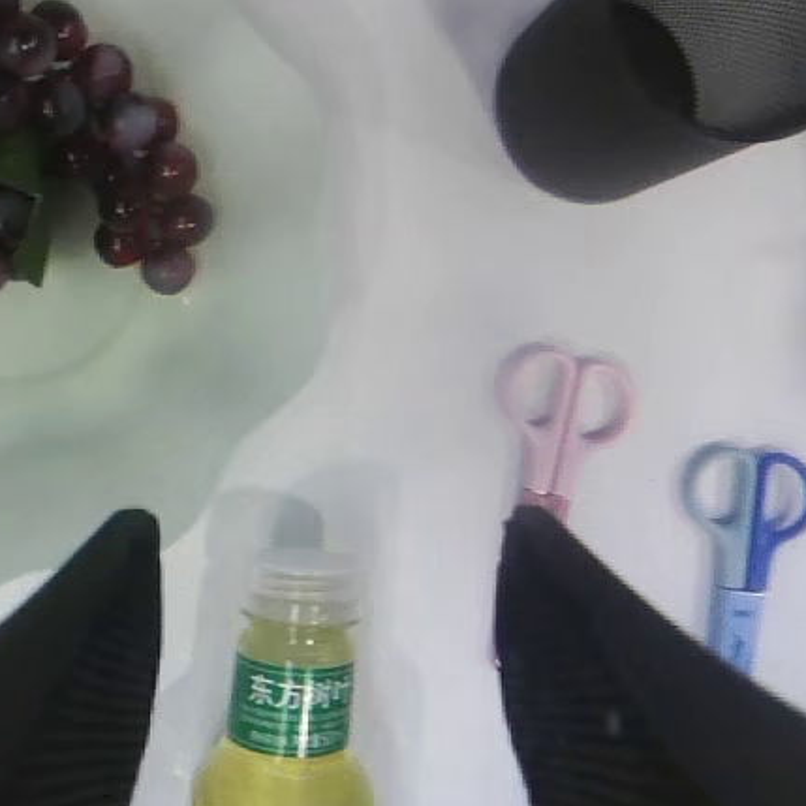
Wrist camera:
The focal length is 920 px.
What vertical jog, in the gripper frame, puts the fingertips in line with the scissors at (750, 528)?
down 13.0 cm
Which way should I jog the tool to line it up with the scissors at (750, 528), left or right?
right
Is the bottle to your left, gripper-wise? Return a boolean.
true
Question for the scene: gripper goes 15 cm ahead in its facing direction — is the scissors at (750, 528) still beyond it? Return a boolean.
true
